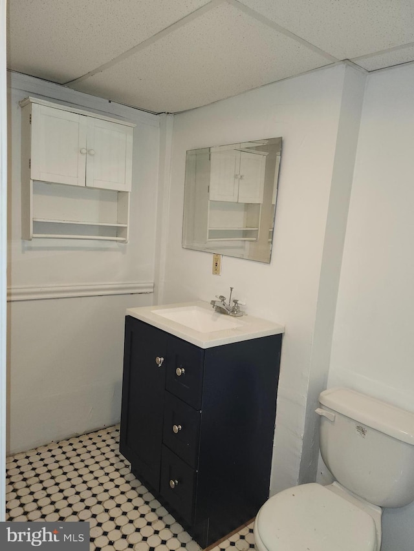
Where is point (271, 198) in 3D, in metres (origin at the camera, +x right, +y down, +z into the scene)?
(0.32, -0.38, 1.93)

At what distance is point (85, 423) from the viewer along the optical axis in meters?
2.53

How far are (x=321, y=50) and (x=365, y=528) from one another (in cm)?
178

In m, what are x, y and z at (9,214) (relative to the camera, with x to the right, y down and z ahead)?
(-1.06, -0.33, 2.07)

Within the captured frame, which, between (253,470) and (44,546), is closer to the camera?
(44,546)

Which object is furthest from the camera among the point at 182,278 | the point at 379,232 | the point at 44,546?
the point at 182,278

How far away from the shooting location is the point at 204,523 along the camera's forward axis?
171 centimetres

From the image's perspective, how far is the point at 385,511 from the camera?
1658mm

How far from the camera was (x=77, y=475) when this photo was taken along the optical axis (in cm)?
212

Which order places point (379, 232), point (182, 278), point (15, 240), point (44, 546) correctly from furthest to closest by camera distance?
1. point (182, 278)
2. point (15, 240)
3. point (379, 232)
4. point (44, 546)

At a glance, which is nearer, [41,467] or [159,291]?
[41,467]

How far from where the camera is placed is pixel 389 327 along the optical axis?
1.66 m

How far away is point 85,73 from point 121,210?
778 millimetres

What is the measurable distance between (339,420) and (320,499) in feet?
1.02

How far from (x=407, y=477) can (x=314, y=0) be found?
166cm

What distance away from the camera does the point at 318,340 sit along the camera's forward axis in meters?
1.78

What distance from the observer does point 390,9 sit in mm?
1181

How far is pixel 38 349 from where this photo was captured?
2270 millimetres

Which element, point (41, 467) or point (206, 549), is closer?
point (206, 549)

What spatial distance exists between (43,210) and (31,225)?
211mm

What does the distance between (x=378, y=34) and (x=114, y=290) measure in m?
1.94

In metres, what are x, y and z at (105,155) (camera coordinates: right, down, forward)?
(-0.57, -0.68, 2.19)

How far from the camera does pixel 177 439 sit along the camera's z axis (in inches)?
68.7
